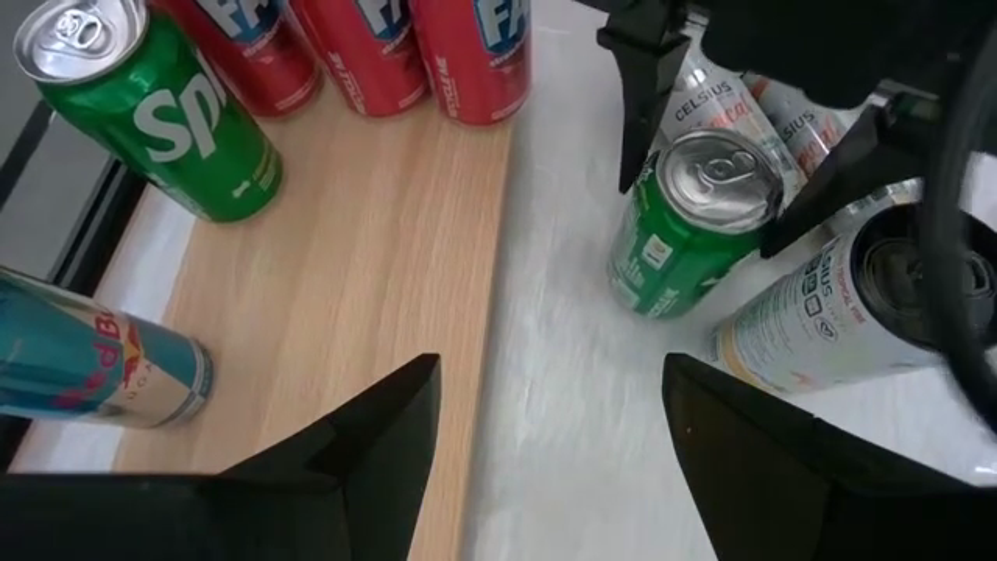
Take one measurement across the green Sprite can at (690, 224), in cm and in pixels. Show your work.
Real size: about 5.8 cm
Opposite edges: (642, 172), (730, 267)
Size in the image = sqrt((730 - 642)^2 + (267 - 172)^2) = 129 px
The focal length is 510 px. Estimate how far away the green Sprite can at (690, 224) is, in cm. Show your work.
Distance = focal length * real size / size in the image = 510 * 5.8 / 129 = 22.9 cm
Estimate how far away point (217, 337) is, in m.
0.289
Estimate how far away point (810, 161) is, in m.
0.315
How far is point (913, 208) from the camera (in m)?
0.174
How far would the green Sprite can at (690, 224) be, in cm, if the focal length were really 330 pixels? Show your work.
Distance = focal length * real size / size in the image = 330 * 5.8 / 129 = 14.8 cm
